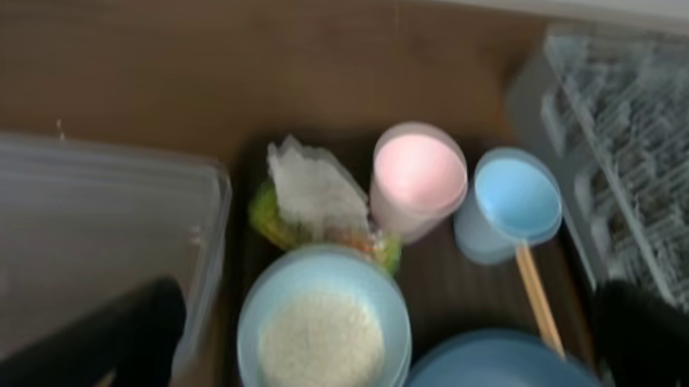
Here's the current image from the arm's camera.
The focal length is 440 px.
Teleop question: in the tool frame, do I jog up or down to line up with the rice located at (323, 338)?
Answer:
down
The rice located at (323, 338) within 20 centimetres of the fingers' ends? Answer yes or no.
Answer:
no
